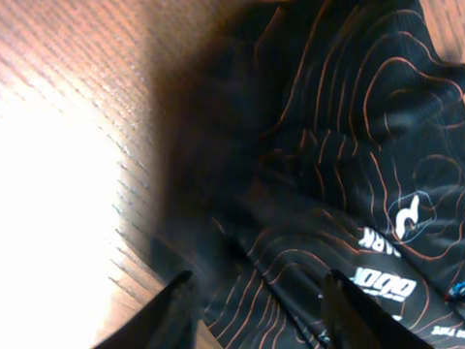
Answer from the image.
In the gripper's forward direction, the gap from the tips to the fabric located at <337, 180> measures 86 millimeters.
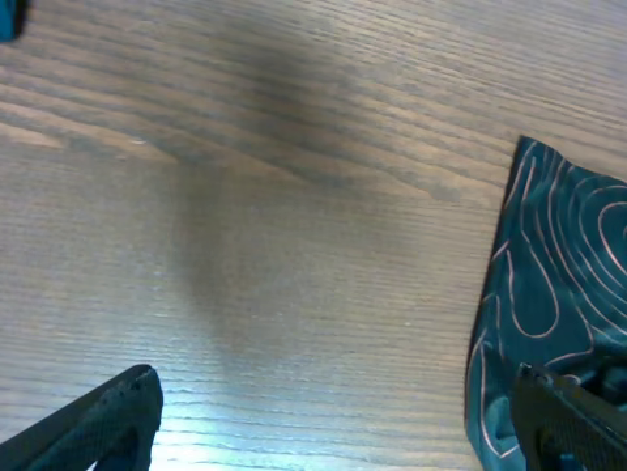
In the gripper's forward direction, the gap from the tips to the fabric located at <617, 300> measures 183 millimeters.
